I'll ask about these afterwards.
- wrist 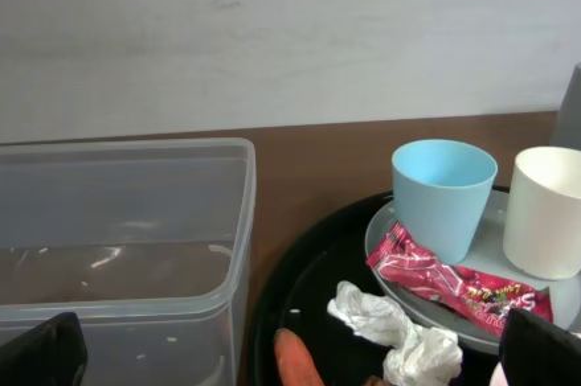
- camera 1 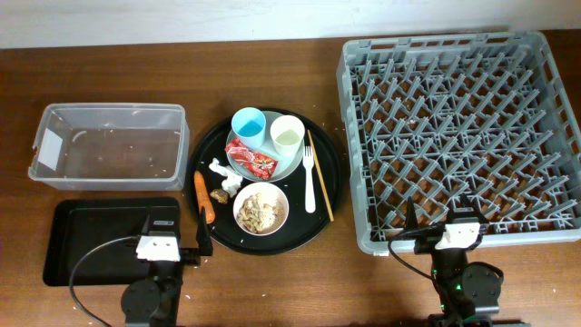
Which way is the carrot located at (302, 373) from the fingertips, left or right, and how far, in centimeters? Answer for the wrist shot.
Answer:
0.4 cm to the right
